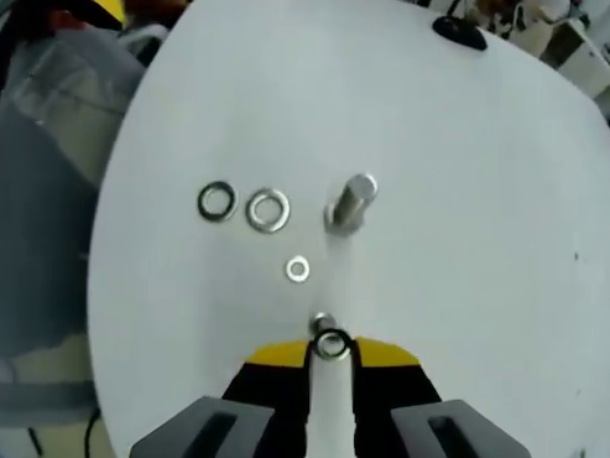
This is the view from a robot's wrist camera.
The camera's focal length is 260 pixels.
pixel of the small bolt	column 322, row 322
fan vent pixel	Not found
shallower of pixel column 504, row 345 and pixel column 363, row 56	Pixel column 504, row 345
